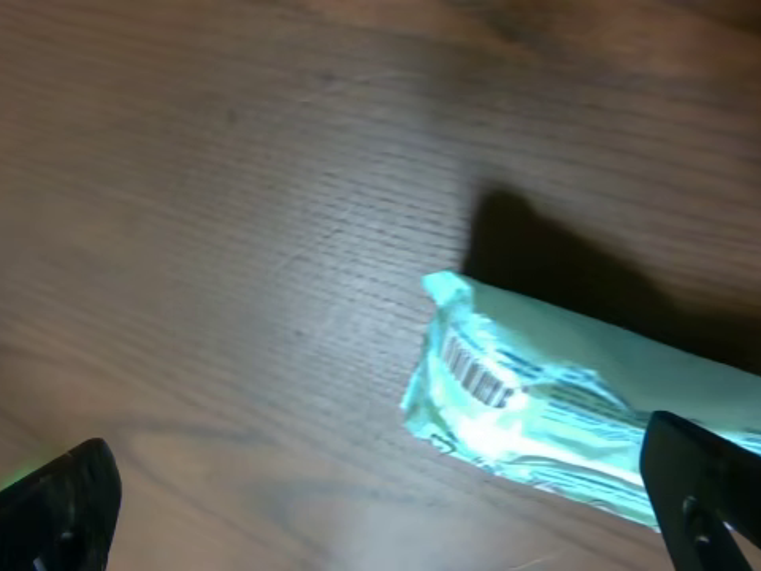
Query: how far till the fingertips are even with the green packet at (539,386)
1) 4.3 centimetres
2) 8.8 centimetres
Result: 1
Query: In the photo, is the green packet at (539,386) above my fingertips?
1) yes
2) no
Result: 1
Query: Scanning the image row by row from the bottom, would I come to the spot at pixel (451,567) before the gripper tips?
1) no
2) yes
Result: 2
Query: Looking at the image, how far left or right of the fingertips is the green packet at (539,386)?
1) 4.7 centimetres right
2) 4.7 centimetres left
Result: 1
